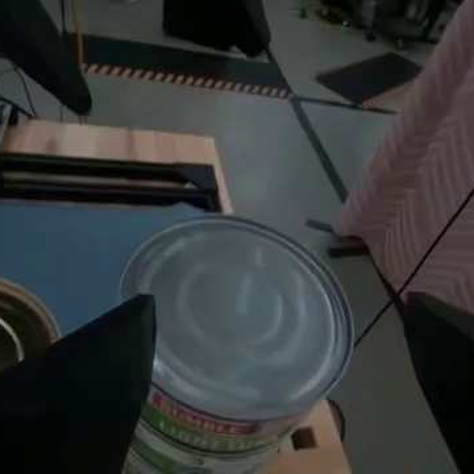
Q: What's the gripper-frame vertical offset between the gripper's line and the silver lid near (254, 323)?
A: down by 0.8 in
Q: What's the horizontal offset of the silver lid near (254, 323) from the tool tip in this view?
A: left by 0.2 in
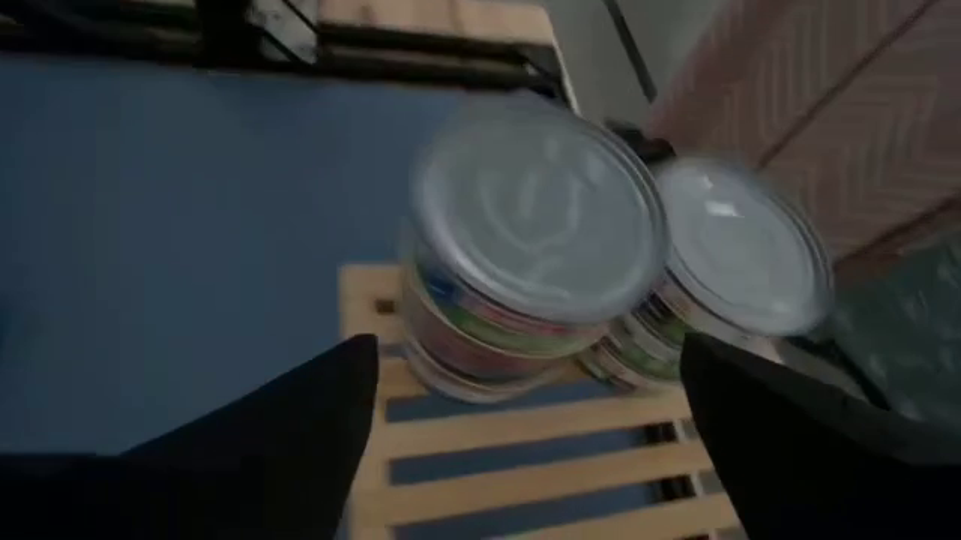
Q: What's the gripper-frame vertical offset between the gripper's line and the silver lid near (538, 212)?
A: up by 0.7 in
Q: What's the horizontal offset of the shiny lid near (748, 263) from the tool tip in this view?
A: right by 3.7 in
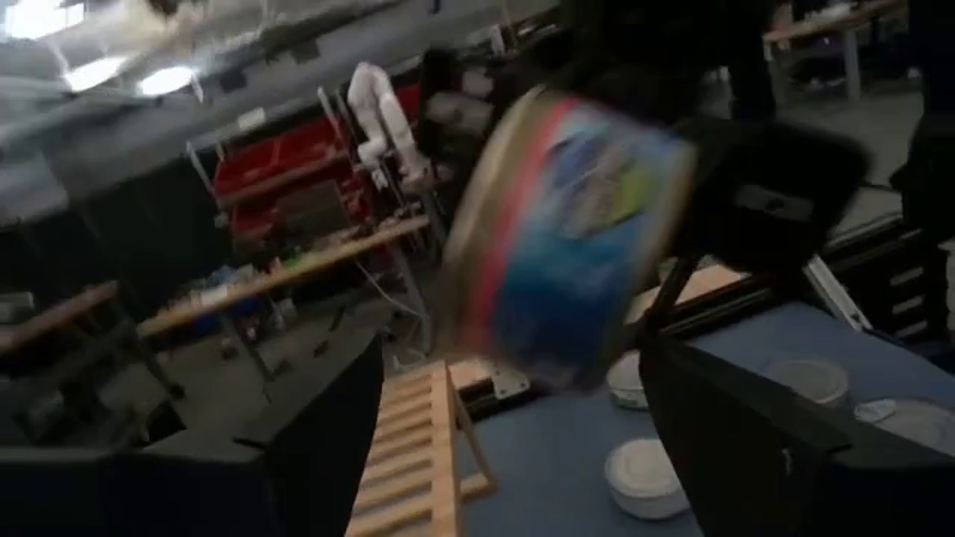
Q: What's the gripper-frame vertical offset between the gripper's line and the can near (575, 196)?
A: up by 1.3 in
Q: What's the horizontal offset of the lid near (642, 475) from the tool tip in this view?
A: right by 5.7 in
